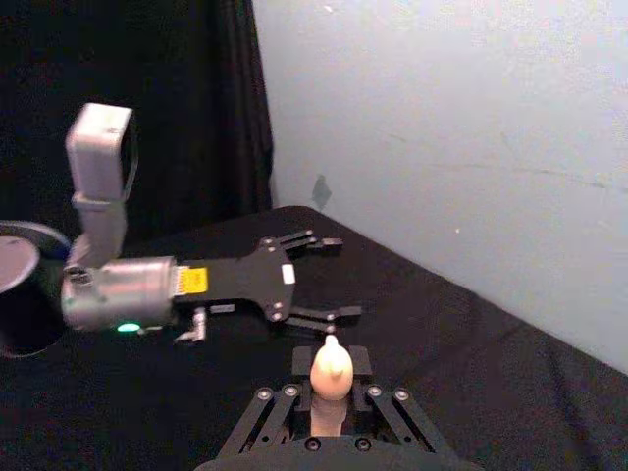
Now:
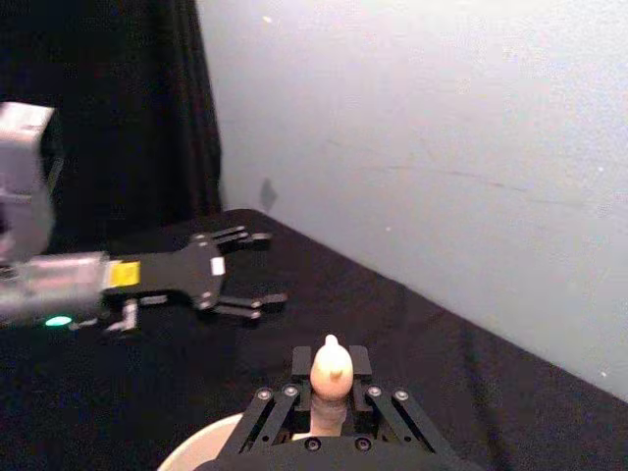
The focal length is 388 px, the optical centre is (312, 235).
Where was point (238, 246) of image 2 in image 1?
[308, 252]
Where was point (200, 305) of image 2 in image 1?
[272, 317]
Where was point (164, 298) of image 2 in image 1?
[232, 307]
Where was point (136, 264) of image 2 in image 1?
[204, 270]
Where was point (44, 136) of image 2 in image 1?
[124, 139]
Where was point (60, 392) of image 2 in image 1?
[126, 394]
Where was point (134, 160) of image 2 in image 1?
[189, 157]
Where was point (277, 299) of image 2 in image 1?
[352, 312]
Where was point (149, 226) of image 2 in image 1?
[202, 222]
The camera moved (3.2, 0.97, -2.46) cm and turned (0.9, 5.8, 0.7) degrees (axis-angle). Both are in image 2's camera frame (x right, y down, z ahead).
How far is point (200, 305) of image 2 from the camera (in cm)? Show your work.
Match in image 1: (272, 317)
Lens distortion: small
Without the rotation = (272, 317) rotated by (-0.9, -5.8, -0.7) degrees = (233, 325)
Parallax in x = 233 − 200 = 33 px
Pixels from centre = 233 − 312 = -79 px
Depth = (focal length × move right − pixels from centre × move ahead) ÷ parallax = (388 × 3.2 − (-79) × (-2.46)) ÷ 33 = (1241.6 − 194.34) ÷ 33 = 1047.26 ÷ 33 = 31.7 cm
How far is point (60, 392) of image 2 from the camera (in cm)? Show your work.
Match in image 1: (126, 394)
Lens distortion: small
Without the rotation = (126, 394) rotated by (-0.9, -5.8, -0.7) degrees = (76, 413)
Parallax in y = 413 − 392 = 21 px
Pixels from centre = 413 − 235 = 178 px
Depth = (focal length × move down − pixels from centre × move ahead) ÷ parallax = (388 × 0.97 − 178 × (-2.46)) ÷ 21 = (376.36 − (-437.88)) ÷ 21 = 814.24 ÷ 21 = 38.8 cm
